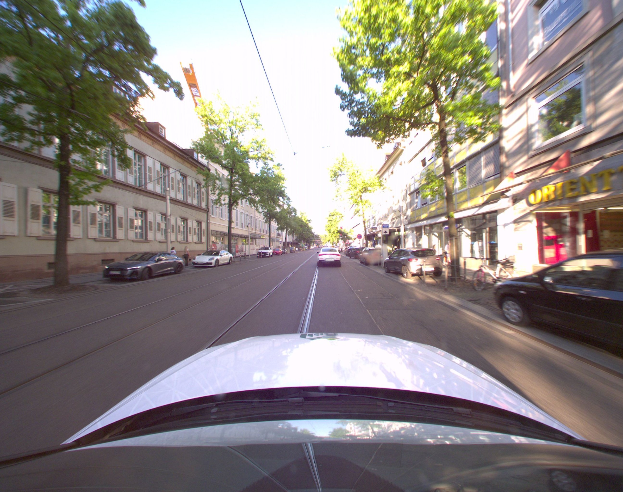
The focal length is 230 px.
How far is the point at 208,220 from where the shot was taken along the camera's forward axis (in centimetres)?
2927

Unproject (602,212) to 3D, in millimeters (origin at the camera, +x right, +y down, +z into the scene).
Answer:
(12002, -1327, 9750)

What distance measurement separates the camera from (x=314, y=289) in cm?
823

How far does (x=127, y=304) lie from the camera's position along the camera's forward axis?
6.79m

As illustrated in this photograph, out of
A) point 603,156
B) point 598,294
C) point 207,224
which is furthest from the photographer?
point 207,224

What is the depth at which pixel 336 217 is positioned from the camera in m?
79.4

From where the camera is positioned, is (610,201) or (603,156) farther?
(610,201)

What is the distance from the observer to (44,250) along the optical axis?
12043 millimetres

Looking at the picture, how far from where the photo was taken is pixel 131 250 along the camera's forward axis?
1743cm

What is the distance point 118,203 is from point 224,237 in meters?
17.8

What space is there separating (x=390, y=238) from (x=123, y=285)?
28.5 metres

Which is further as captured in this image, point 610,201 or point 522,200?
point 522,200

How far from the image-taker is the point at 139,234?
734 inches

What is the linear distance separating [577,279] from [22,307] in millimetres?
13409

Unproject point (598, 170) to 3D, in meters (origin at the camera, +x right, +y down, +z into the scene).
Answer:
(8.83, -2.29, 7.29)

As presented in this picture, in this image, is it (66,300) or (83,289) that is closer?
(66,300)

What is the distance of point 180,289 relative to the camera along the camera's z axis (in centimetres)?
901

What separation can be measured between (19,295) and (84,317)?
5.41 metres

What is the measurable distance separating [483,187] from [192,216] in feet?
86.2

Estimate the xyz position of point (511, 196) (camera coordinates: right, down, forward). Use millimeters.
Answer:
(8902, -2159, 10624)

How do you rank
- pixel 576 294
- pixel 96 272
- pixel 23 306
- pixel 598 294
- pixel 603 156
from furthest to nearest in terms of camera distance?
pixel 96 272 → pixel 23 306 → pixel 603 156 → pixel 576 294 → pixel 598 294

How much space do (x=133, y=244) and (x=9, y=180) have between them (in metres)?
7.54

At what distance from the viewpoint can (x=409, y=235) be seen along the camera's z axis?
76.3 feet
